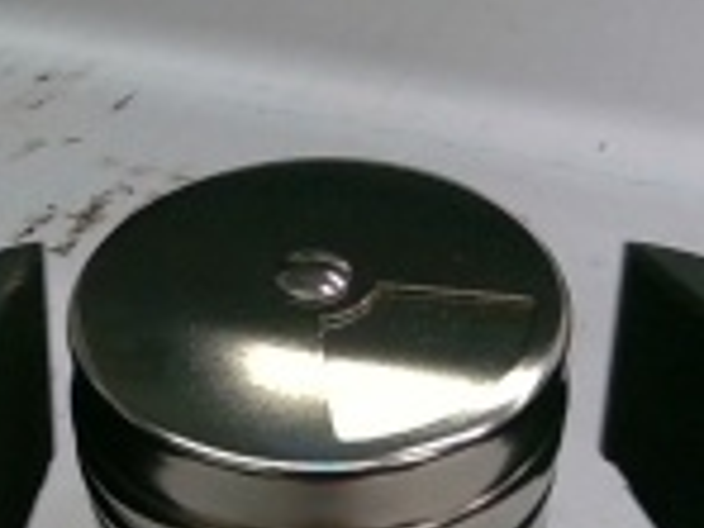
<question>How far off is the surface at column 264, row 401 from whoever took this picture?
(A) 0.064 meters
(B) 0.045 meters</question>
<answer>A</answer>
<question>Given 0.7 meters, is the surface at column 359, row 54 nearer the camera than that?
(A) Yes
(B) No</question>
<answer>A</answer>
